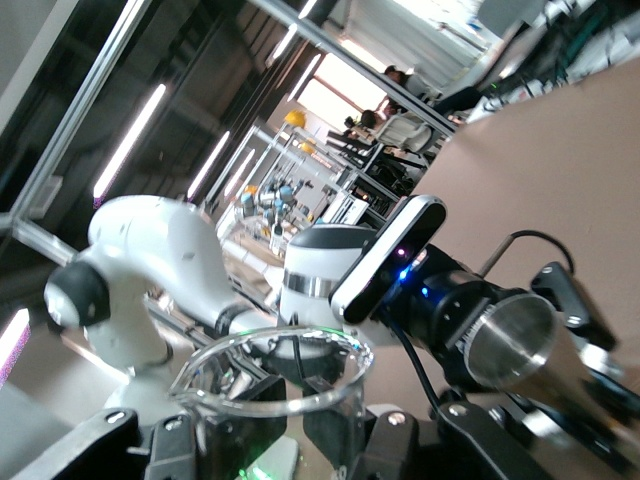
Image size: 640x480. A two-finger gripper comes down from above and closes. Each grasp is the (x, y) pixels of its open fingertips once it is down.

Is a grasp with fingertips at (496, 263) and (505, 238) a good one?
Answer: No

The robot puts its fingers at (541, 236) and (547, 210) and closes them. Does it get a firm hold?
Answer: No

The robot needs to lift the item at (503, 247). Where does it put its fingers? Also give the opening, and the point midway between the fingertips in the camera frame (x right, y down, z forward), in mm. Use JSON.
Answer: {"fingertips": [[531, 251], [548, 228]], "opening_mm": 39, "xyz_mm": [301, -2, 532]}

